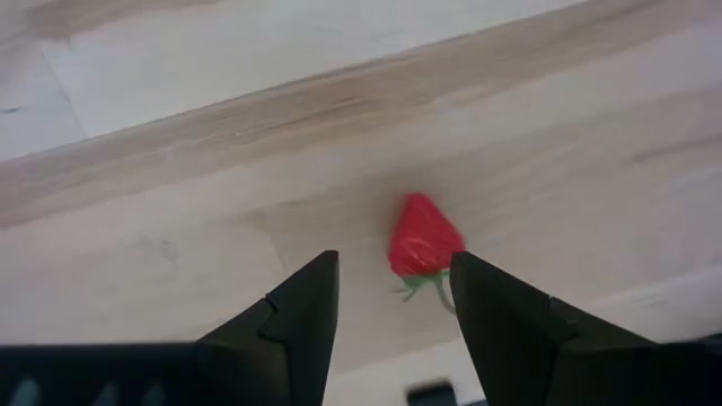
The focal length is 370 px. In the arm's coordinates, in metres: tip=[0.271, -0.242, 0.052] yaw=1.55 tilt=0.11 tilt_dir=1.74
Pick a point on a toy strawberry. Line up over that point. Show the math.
Toy strawberry: pixel (423, 239)
Spot straight below the gripper: (373, 206)
Error right in the image ≈ 0.019 m
Error up in the image ≈ -0.009 m
Image right, in the arm's axes = (cos(yaw), sin(yaw)) = (cos(1.55), sin(1.55)) = (0.021, 1.000)
Image up, in the arm's axes = (-sin(yaw), cos(yaw)) = (-1.000, 0.021)
Move = error right × image right + error up × image up = 0.019 × (0.021, 1.000) + (-0.009) × (-1.000, 0.021) = (0.009, 0.019) m
New position = tip + move = (0.271, -0.242) + (0.009, 0.019) = (0.280, -0.223) m
Distance to move = √(0.009² + 0.019²) = 0.021 m
Lined up before the move (within 0.02 m)? 0.021 ≥ 0.02, so no
